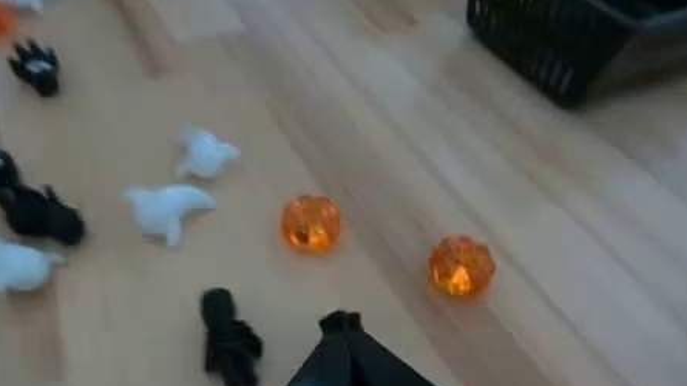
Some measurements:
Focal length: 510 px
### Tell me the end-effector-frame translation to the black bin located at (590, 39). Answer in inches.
4.7 in right, 2.8 in up and 5.7 in forward

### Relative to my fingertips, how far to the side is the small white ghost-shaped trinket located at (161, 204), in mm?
60 mm left

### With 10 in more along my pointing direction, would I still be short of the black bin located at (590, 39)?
no

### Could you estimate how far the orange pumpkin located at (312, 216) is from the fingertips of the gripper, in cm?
8.5 cm

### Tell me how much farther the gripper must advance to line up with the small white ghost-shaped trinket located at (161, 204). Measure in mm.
85 mm

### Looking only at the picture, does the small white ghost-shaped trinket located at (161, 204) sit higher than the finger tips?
yes

